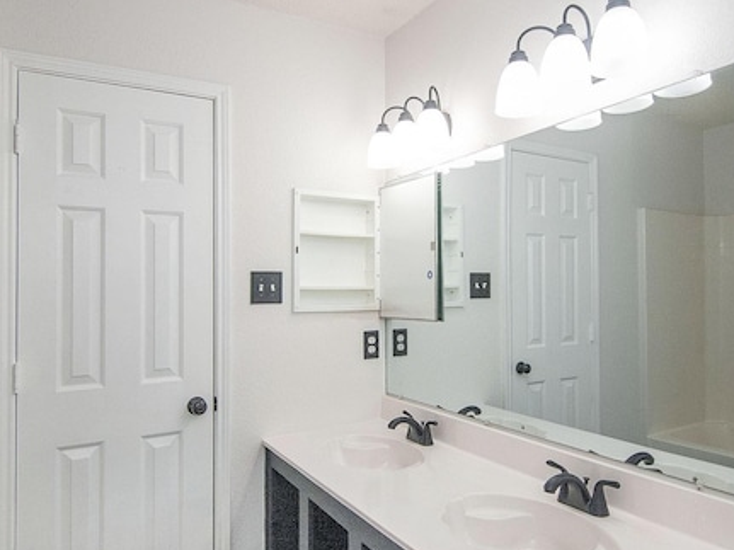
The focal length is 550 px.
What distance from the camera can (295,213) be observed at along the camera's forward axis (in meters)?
2.28

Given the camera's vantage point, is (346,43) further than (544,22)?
Yes

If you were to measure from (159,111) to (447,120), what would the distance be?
1.05 meters

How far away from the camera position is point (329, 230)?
238cm

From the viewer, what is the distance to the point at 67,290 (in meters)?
1.96

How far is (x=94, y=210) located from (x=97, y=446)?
812mm

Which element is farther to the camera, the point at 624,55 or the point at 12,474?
the point at 12,474

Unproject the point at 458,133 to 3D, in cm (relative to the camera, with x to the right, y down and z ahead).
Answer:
(35, -52, 204)

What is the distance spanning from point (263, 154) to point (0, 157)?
0.84m

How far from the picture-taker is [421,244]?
2143 millimetres

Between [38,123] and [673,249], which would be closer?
[673,249]

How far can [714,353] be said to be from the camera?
117 cm

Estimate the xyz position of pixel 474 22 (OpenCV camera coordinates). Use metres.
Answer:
(0.39, -0.90, 1.96)

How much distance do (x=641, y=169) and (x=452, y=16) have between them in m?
1.05

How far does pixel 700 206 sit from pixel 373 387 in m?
1.56

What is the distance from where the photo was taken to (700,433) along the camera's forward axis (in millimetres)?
1198

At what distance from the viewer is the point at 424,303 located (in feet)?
6.89

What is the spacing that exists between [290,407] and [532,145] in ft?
4.51

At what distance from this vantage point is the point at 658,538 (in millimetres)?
1159

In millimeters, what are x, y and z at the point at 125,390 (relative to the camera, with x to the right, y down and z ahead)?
(-839, 410, 2010)

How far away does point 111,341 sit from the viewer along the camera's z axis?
2.00 meters

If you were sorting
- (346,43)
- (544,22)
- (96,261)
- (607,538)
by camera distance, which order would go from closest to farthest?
(607,538)
(544,22)
(96,261)
(346,43)

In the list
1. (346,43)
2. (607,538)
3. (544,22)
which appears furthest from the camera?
(346,43)
